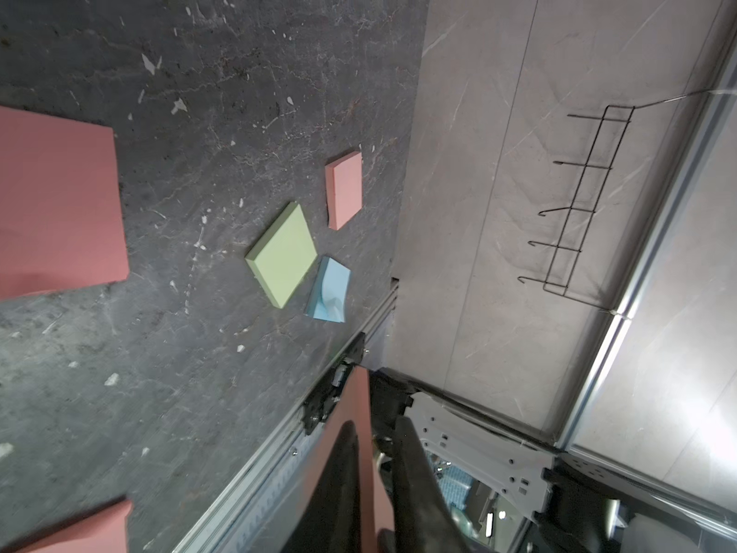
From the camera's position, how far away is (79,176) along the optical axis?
0.155 metres

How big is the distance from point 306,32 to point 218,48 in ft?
0.347

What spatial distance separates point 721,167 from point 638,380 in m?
0.408

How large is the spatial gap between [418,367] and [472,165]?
52.5cm

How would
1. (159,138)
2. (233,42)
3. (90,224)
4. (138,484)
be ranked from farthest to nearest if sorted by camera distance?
1. (138,484)
2. (233,42)
3. (159,138)
4. (90,224)

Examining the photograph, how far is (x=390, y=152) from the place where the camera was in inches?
21.24

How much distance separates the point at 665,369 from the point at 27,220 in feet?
3.002

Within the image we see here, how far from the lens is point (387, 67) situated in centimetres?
44.2

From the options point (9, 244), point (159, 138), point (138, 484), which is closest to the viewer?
point (9, 244)

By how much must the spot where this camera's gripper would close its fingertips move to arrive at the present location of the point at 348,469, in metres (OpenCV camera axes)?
(-0.007, -0.002, -0.019)

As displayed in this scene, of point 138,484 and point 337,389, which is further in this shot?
point 337,389

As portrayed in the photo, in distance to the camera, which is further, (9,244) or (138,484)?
(138,484)

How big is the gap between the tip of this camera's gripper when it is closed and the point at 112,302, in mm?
185

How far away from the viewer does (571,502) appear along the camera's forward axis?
1.098 feet

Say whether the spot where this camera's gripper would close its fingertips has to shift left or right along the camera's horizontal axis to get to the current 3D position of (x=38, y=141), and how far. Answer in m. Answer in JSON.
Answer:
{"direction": "left", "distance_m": 0.151}

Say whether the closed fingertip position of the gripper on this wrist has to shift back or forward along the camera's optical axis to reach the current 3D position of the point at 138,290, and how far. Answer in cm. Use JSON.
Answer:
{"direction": "forward", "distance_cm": 10.5}

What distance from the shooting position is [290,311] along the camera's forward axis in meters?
0.374

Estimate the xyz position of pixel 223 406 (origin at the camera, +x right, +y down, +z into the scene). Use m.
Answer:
(-0.140, 0.117, 0.307)

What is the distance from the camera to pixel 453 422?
0.428m

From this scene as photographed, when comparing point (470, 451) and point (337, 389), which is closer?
point (470, 451)

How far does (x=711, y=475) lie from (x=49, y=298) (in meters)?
1.085

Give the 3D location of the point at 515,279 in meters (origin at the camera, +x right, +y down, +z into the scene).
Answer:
(0.331, 0.006, 0.689)

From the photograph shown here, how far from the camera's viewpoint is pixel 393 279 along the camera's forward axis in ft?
2.657

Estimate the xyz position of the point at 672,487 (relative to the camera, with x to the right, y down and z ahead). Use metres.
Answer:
(0.684, 0.444, 0.696)

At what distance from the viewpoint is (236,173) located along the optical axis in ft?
0.813

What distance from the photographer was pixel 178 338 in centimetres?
23.9

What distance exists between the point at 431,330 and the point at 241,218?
2.129ft
